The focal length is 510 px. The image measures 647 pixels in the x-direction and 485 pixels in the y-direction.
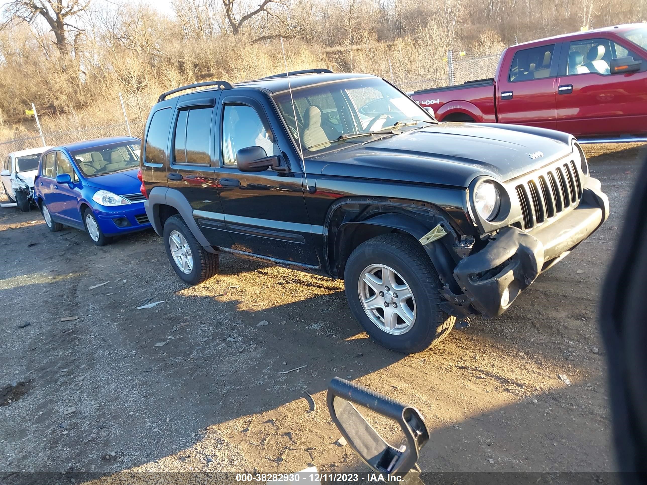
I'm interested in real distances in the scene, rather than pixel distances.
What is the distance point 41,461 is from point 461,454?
262cm

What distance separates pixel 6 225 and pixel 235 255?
32.3 ft

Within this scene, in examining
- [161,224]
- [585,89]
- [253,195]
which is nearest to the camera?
[253,195]

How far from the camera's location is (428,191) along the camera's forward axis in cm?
333

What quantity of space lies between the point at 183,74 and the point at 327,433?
29.3m

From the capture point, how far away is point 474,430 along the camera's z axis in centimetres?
292

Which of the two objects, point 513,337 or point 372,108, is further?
point 372,108

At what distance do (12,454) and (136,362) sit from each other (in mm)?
1173

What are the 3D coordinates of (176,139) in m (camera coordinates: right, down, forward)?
(-1.61, -1.14, 5.57)

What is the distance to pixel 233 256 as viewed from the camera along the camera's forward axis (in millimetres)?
6168

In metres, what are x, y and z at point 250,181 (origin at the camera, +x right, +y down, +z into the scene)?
(-0.67, -0.55, 4.62)

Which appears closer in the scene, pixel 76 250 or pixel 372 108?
pixel 372 108

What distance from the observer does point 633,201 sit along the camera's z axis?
3.75 ft

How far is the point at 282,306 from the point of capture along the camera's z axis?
5070 mm

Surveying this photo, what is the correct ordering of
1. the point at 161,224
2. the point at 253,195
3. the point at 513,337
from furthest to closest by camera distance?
the point at 161,224 → the point at 253,195 → the point at 513,337

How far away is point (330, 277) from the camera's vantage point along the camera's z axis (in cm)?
434

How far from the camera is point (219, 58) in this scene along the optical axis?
28656mm

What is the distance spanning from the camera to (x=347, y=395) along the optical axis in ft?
6.59

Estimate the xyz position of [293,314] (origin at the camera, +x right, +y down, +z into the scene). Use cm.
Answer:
(-28, 69, 484)

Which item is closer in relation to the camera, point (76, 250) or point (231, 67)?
point (76, 250)

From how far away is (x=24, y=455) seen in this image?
3.34 meters

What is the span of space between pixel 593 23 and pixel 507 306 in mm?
35155

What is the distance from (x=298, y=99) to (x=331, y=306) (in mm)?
1954
